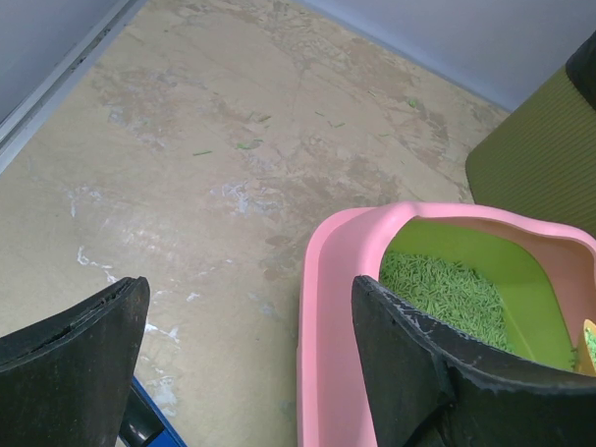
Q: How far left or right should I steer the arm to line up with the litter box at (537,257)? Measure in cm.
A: right: 27
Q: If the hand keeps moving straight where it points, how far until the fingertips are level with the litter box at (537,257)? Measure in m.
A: 0.16
